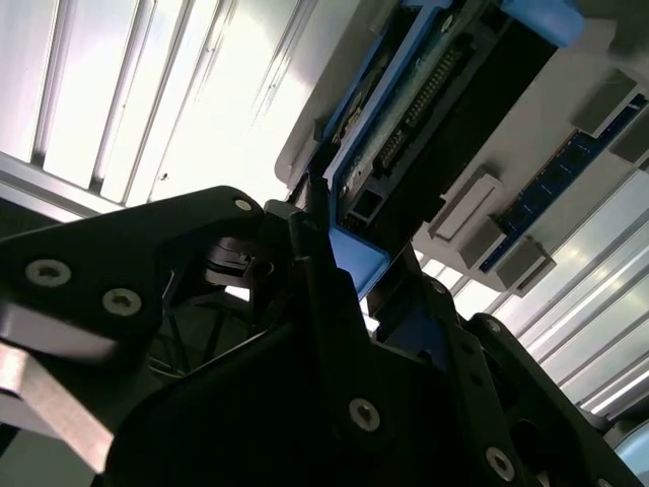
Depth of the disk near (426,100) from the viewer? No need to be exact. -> 0.11 meters, roughly.
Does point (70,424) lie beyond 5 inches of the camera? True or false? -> False
